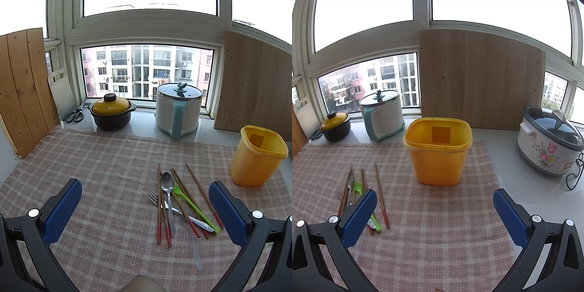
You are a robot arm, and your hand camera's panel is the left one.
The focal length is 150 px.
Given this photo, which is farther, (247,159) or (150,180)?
(150,180)

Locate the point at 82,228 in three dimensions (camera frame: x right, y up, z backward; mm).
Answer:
(-140, -185, -286)

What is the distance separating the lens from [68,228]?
0.915 ft

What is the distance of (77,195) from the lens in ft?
0.334

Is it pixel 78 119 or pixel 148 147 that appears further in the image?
pixel 78 119

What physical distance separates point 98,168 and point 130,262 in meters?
0.271

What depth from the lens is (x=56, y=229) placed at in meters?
0.069

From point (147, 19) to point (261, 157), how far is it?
0.600 metres

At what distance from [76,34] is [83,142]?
49.2cm

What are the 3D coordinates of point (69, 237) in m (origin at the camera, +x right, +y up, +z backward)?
(-0.165, -0.204, -0.263)

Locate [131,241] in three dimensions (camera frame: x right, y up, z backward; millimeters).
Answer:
(-30, -198, -271)

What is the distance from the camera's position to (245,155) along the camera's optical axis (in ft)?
1.050

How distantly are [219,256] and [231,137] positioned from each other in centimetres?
45.8

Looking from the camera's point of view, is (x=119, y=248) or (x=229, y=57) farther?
(x=229, y=57)

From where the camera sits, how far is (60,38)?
49.8 centimetres

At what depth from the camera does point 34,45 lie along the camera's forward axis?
1.190 ft

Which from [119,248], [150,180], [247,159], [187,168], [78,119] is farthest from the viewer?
[78,119]

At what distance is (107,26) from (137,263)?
0.772m

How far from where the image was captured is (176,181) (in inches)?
15.62

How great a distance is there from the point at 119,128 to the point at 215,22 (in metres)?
0.577

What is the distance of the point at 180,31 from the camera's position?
1.486 feet

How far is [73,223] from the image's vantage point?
291 mm

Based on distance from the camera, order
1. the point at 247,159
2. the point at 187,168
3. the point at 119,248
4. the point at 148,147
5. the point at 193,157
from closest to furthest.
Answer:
the point at 119,248
the point at 247,159
the point at 187,168
the point at 193,157
the point at 148,147
